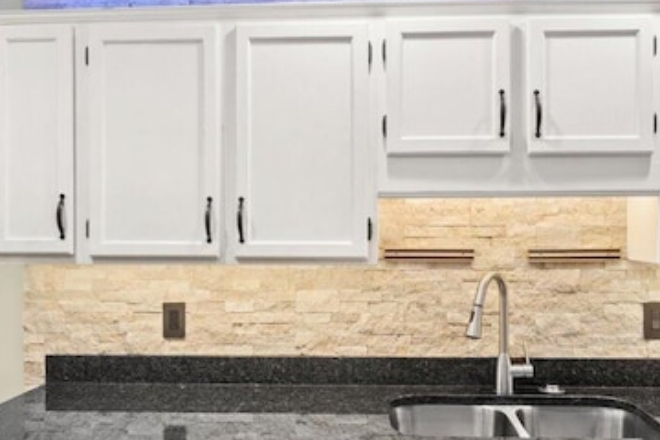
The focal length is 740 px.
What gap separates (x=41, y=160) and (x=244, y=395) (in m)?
0.97

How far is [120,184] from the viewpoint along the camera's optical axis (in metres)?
2.27

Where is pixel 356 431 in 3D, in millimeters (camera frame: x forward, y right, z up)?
(1935, 71, -564)

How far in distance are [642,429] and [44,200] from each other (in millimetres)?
1918

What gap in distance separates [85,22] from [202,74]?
0.40 m

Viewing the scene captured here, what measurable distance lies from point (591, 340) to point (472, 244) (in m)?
0.52

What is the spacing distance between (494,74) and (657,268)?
2.96ft

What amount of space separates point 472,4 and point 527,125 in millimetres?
393

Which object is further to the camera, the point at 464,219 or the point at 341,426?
the point at 464,219

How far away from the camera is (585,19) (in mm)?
2161

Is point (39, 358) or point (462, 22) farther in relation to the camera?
point (39, 358)

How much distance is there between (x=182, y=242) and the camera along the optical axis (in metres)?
2.25

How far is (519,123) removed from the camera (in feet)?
7.15

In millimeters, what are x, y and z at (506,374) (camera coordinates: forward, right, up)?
(2292, 560, -491)

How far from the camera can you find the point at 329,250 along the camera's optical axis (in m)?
2.20

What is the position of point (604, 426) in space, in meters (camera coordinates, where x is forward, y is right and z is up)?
(2.26, 0.86, -0.65)

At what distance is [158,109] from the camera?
2.28 metres

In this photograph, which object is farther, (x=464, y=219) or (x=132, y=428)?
(x=464, y=219)

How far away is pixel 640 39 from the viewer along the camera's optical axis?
215 centimetres

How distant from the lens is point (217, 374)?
2.52 meters

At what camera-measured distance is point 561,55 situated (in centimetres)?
216
